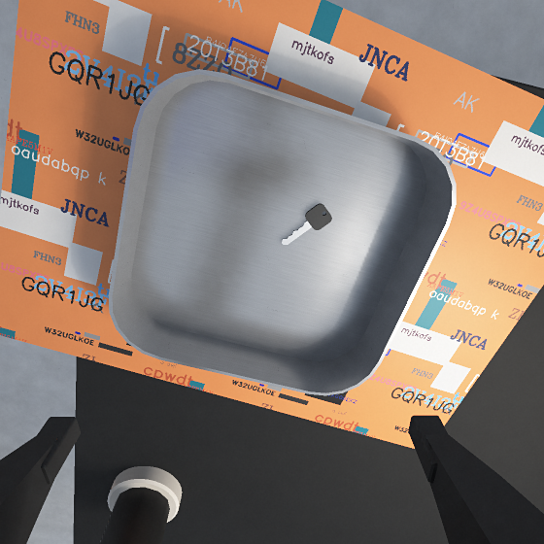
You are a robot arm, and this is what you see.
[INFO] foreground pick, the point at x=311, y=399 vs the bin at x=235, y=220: the bin at x=235, y=220
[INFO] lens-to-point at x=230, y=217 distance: 0.353 metres
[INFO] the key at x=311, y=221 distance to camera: 0.353 metres
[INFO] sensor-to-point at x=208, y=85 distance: 0.310 metres
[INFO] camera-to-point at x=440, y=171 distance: 0.303 metres
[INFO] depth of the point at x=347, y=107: 0.321 metres
